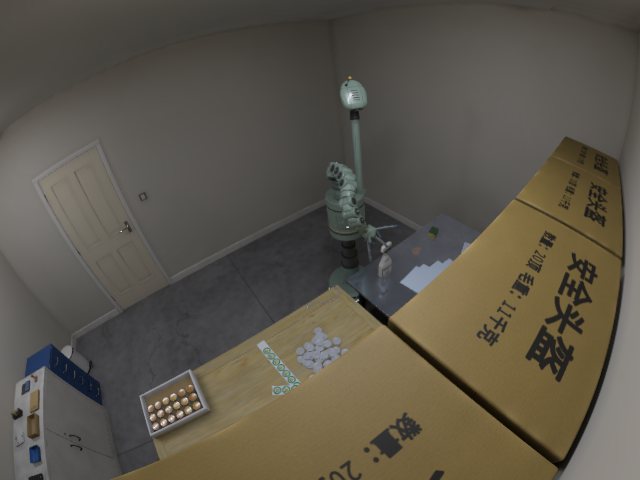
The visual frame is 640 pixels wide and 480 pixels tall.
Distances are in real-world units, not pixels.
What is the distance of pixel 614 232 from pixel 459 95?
1.998 metres

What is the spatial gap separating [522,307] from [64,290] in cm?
402.5

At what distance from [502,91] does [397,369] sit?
7.788 feet

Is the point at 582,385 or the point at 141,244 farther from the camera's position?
the point at 141,244

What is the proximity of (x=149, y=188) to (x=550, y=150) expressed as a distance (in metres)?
3.863

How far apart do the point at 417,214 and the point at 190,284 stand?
3.030m

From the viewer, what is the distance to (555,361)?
35.0cm

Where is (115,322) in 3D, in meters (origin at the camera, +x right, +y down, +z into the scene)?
(-2.676, 1.080, 2.748)

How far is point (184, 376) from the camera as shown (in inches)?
54.79

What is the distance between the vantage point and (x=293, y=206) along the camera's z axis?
3.871 m

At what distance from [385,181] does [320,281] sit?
1615mm

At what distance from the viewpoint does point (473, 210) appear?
2546 millimetres

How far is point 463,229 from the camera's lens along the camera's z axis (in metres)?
2.153

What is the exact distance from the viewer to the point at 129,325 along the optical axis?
270.3cm

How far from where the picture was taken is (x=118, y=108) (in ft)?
6.396

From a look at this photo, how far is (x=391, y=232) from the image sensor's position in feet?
11.404

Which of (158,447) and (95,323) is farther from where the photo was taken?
(95,323)

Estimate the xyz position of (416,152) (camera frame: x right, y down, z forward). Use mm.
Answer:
(1094, -992, 2847)

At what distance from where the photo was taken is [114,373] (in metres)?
2.166

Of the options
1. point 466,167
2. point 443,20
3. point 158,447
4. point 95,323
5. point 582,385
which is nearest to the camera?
point 582,385

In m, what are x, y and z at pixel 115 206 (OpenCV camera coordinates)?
(-2.229, -0.365, 2.372)

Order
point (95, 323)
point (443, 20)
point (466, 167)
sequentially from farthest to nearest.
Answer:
point (95, 323) → point (466, 167) → point (443, 20)

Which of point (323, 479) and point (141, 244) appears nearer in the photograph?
point (323, 479)
